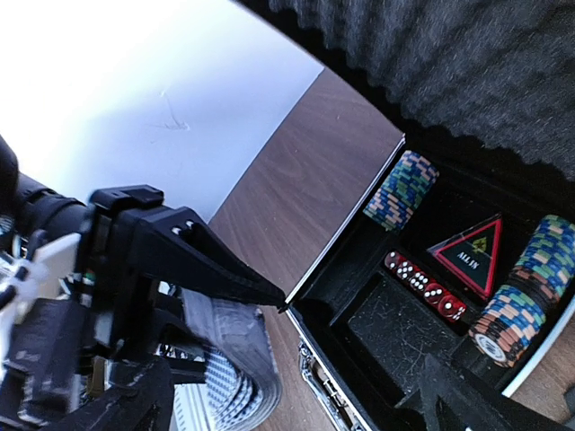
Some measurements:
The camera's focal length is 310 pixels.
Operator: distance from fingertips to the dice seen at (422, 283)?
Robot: 6.3in away.
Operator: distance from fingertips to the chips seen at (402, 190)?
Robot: 7.5in away.
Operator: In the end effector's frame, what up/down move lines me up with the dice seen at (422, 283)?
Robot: You'd move 1.9in down.
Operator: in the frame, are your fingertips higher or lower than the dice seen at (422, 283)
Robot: The fingertips are lower in the frame.
